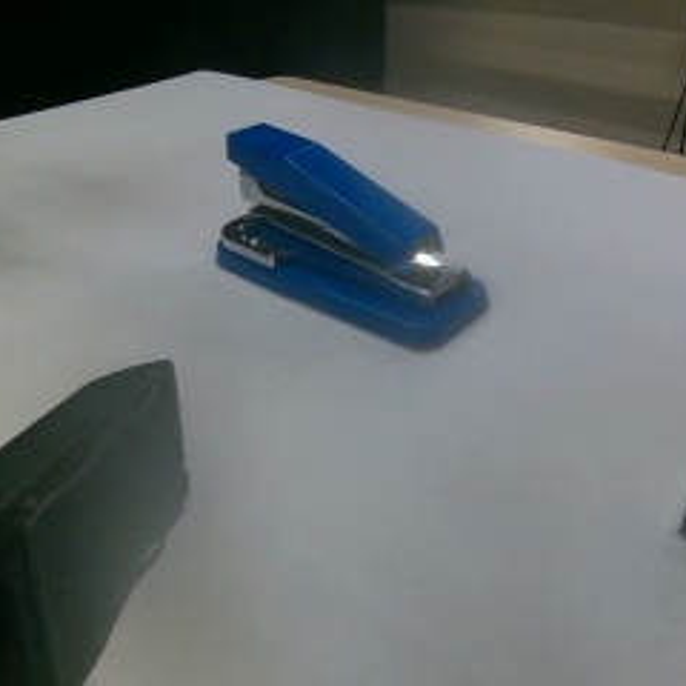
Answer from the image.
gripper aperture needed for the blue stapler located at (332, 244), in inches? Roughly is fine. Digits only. 2
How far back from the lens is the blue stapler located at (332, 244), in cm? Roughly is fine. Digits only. 27
